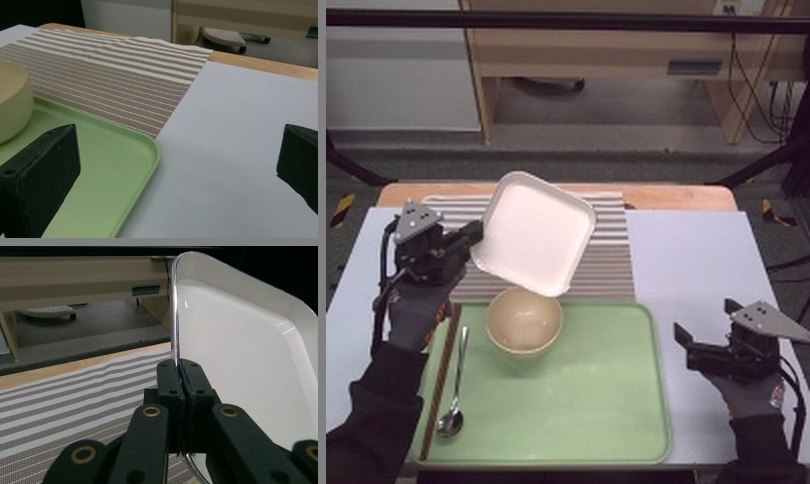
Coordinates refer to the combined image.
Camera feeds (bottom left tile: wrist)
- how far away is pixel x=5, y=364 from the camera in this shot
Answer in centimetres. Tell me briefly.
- The estimated depth of pixel x=5, y=364 from the camera is 125.6 centimetres.
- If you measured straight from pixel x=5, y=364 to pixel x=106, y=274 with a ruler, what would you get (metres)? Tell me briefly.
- The distance from pixel x=5, y=364 to pixel x=106, y=274 is 0.817 metres.
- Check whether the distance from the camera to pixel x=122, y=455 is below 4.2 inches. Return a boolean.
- true
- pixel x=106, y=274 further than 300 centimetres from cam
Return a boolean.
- false
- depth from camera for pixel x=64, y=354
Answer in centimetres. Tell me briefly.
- In this image, the depth of pixel x=64, y=354 is roughly 141.8 centimetres.
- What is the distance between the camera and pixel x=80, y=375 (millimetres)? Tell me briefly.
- The camera is separated from pixel x=80, y=375 by 407 millimetres.
